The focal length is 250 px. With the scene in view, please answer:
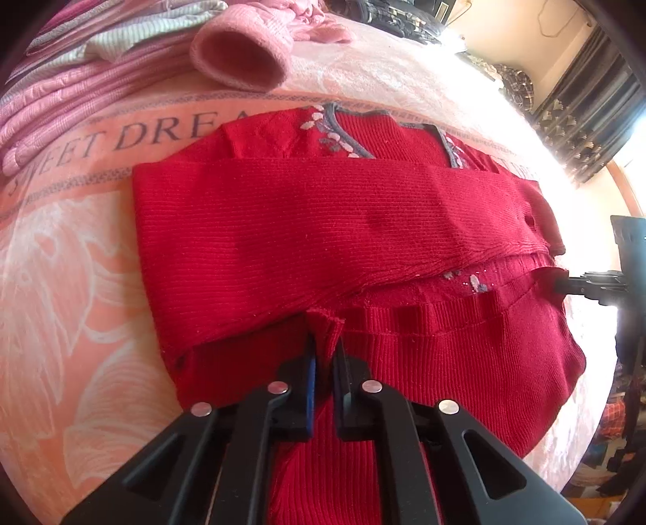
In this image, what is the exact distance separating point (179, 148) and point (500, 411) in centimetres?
34.3

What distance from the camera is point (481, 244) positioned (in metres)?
0.179

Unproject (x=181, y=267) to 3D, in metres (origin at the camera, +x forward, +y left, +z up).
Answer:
(0.124, 0.079, 0.004)

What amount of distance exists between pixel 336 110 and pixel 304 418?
271mm

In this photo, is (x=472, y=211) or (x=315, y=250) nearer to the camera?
(x=315, y=250)

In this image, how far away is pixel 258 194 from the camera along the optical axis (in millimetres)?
157

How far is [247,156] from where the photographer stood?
6.75 inches

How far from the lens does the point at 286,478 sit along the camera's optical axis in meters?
0.095

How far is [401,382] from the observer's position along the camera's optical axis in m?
0.132

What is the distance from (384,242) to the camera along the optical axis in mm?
160

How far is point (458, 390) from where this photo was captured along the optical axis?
13.8cm

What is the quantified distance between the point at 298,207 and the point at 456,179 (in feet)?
0.546

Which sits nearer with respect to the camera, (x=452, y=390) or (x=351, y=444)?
(x=351, y=444)

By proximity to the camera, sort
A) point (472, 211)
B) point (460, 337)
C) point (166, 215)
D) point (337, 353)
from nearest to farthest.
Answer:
point (337, 353) < point (166, 215) < point (460, 337) < point (472, 211)

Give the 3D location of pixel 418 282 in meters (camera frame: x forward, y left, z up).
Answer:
(0.164, -0.067, -0.005)

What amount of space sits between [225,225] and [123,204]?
0.312 ft

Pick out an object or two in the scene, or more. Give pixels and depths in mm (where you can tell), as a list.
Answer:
- red knit sweater (303, 225): 155 mm
- blanket (72, 263)

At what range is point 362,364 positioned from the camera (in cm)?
9.2
